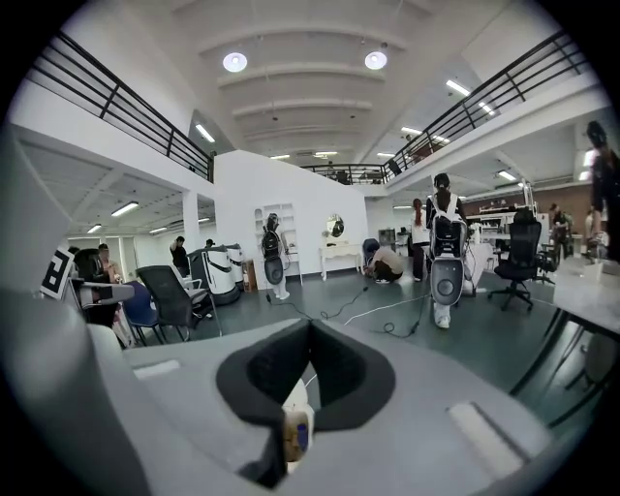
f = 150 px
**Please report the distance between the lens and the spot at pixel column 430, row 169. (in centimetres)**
292.2 cm.

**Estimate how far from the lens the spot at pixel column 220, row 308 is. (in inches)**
87.1 in.

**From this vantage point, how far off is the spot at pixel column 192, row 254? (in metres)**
2.174 m.

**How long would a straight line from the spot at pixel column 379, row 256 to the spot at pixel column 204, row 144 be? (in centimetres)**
772.3 cm.

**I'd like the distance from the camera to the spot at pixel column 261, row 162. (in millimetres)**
3415 mm.

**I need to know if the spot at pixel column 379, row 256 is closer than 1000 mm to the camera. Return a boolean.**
False

